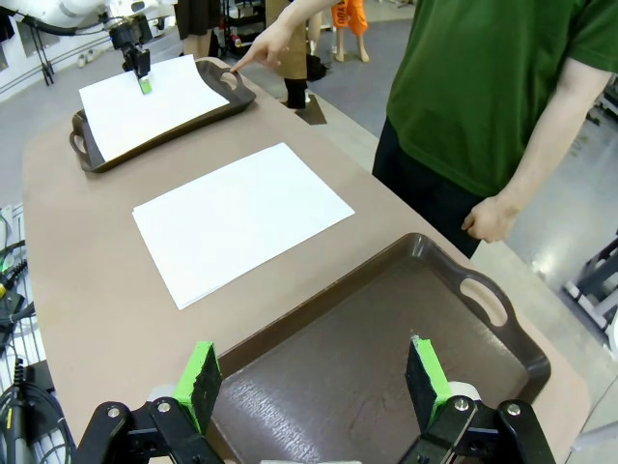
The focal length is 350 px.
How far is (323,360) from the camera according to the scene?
39.5 centimetres

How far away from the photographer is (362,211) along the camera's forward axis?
1.786ft

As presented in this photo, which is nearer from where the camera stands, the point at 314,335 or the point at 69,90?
the point at 314,335

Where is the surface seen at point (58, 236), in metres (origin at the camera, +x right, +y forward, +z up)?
(-0.436, 0.494, 0.014)

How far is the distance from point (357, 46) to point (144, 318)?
135.34 inches

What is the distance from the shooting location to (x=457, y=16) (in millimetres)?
453

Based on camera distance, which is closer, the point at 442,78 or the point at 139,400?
the point at 139,400

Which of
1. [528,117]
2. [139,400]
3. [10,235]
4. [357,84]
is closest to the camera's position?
[139,400]

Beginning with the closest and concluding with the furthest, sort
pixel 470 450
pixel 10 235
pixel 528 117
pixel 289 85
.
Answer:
1. pixel 470 450
2. pixel 528 117
3. pixel 10 235
4. pixel 289 85

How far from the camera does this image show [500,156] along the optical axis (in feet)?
1.813

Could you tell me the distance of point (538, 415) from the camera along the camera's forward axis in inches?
13.84

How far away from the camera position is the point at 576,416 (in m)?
0.344

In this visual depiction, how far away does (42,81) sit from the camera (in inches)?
117.20

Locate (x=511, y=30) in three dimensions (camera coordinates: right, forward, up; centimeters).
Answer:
(30.7, 39.8, 32.7)

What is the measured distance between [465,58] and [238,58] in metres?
2.879

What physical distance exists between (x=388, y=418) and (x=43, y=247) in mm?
592

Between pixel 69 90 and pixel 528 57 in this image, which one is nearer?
pixel 528 57

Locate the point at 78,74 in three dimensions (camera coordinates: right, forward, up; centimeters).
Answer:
(-258.9, 295.2, 189.0)

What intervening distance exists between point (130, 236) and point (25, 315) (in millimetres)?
327

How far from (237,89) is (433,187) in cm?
49.6

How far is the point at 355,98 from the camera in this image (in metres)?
2.435

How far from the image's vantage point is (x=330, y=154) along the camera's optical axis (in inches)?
24.60

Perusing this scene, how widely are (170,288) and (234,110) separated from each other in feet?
1.350
